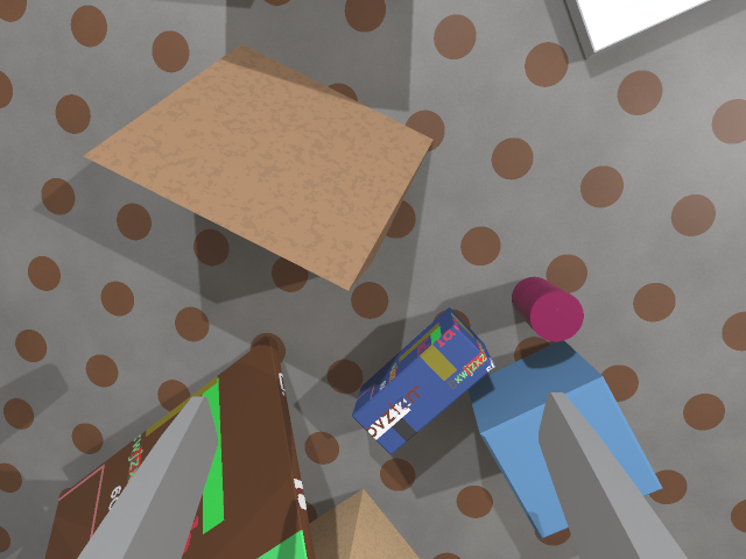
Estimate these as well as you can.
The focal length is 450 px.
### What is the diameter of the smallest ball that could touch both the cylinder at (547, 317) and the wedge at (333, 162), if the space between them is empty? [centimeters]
6.6

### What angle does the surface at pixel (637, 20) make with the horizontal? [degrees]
0

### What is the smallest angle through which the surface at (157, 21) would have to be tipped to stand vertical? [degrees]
90

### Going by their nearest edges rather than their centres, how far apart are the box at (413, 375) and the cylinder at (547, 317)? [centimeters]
2.2

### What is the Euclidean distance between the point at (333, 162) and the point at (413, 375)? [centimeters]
9.4

